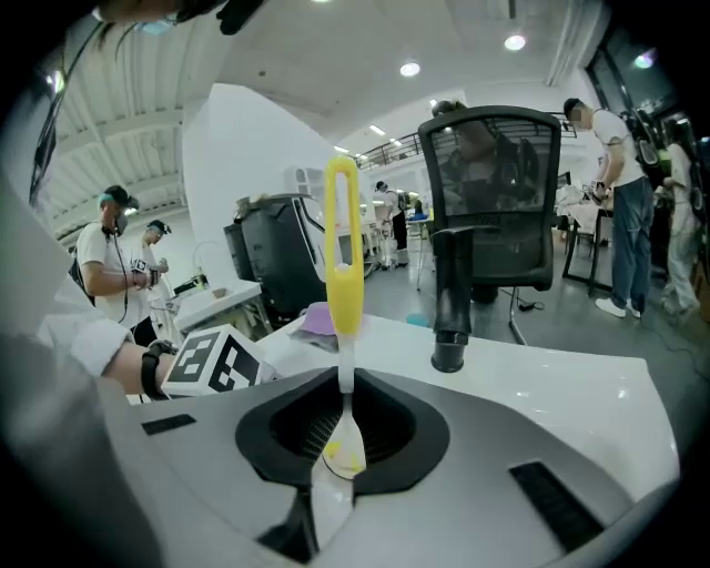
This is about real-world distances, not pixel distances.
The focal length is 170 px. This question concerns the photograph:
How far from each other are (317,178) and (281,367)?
322.8 cm

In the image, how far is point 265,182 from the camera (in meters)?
2.06

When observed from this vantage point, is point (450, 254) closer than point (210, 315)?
Yes

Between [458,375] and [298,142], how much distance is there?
362.9 cm

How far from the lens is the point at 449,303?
0.533ft

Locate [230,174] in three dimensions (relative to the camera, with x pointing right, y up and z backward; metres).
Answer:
(-1.604, 1.430, -1.665)

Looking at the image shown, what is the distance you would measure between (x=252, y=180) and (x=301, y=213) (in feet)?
4.70

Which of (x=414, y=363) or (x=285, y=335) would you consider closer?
(x=414, y=363)

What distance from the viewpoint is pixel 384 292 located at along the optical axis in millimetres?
1780

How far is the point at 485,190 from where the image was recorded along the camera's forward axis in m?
0.43

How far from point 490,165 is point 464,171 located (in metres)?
0.09

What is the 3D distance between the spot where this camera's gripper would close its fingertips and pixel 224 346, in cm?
10.3

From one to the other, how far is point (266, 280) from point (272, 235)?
0.38 metres

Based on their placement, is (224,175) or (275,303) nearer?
(275,303)

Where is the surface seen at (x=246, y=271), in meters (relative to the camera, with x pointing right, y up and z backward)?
(-1.105, 0.135, -1.572)

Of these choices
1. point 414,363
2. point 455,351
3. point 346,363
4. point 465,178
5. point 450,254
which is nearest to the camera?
point 346,363

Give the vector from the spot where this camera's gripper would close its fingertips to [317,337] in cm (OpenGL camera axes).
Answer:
(-6.1, -5.0, -20.3)

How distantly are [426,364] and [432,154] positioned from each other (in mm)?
600

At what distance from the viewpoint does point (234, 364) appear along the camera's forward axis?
0.12m

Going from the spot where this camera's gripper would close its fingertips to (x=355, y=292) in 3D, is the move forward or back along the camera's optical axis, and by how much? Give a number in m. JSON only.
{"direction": "back", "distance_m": 0.020}

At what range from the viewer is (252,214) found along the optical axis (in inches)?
44.58

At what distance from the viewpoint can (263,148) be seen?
195.2cm

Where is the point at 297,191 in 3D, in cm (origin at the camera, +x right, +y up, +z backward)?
(-88.5, 148.7, -241.4)

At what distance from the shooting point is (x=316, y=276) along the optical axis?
1462 mm

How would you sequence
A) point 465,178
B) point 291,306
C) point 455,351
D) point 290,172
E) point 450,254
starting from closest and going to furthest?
point 450,254 < point 455,351 < point 465,178 < point 291,306 < point 290,172

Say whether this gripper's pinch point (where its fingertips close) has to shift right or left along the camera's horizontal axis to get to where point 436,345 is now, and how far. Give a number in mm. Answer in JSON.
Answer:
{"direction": "right", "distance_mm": 116}

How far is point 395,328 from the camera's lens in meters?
0.31
